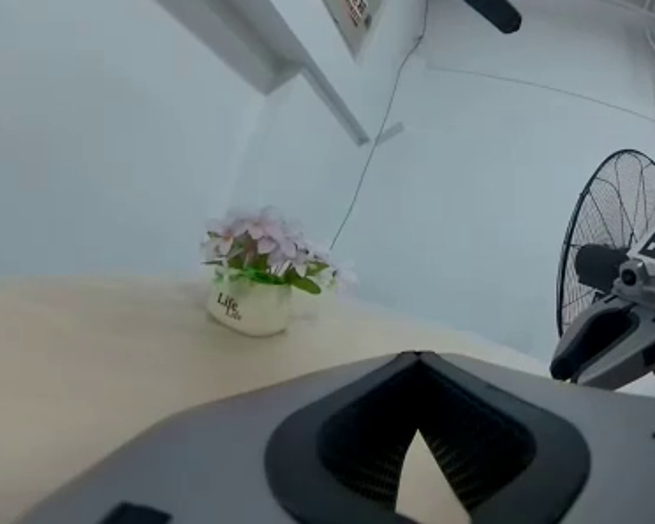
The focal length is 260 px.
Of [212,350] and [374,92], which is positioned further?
[374,92]

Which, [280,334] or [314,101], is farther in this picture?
[314,101]

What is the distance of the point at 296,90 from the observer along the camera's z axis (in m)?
0.966

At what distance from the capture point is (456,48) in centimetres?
123.0

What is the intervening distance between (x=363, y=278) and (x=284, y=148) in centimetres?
86.6

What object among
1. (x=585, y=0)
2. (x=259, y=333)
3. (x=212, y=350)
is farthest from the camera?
(x=585, y=0)

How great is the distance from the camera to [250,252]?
385mm

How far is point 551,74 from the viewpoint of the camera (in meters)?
0.978

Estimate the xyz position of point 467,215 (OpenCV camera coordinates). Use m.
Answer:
(0.759, -0.247, 1.302)

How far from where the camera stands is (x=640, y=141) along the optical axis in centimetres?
76.3

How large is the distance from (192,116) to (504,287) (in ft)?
5.211

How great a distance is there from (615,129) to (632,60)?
2.126 feet

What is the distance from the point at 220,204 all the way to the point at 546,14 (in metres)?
2.324

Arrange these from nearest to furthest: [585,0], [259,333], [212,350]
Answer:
[212,350] < [259,333] < [585,0]

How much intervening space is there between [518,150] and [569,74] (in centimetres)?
68.8

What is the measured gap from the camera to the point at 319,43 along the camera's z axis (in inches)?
34.00

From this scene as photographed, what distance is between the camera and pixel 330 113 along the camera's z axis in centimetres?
122.4

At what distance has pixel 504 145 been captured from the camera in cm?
117.3

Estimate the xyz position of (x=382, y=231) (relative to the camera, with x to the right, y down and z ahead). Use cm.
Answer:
(31.5, -17.6, 151.5)

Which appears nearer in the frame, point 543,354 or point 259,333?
point 259,333

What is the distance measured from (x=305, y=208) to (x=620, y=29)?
99.99 inches

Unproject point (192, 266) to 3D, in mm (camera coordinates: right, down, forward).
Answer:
(-490, 24, 987)

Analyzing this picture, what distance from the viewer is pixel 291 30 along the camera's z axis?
0.725 m
